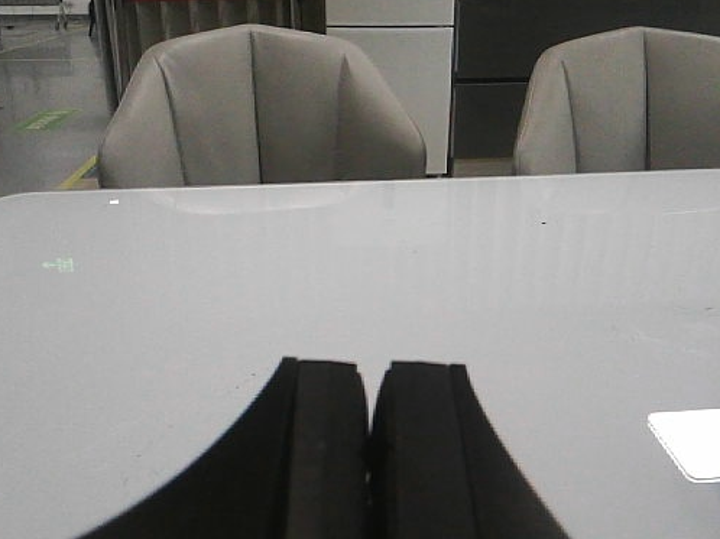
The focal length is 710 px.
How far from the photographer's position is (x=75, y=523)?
1.188 feet

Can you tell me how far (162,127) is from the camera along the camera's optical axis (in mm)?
1077

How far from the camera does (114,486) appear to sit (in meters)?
0.387

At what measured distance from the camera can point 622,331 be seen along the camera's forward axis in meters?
0.537

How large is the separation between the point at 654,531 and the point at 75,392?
35.4 cm

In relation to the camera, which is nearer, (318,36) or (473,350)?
(473,350)

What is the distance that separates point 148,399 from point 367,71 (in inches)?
31.87

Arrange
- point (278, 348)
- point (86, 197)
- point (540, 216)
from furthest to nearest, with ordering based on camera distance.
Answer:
point (86, 197), point (540, 216), point (278, 348)

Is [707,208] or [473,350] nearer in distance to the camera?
[473,350]

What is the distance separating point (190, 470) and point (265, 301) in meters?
0.514

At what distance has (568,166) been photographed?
106.8cm

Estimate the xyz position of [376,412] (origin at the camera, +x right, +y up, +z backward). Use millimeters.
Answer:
(3, -22, -109)

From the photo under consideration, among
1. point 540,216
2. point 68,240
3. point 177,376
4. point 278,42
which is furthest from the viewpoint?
point 278,42

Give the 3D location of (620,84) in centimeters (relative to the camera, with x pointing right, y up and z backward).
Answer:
(40.8, 28.9, -109.9)

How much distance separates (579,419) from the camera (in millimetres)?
437

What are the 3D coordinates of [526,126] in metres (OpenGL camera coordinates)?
(0.247, 0.211, -1.039)

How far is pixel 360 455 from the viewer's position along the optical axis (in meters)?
0.091

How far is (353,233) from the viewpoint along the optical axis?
741 mm

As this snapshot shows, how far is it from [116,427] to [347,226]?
38.2 cm

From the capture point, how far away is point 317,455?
90mm

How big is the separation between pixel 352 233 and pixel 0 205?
1.347 ft

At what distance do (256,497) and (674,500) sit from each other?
0.355 m

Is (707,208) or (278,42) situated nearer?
(707,208)
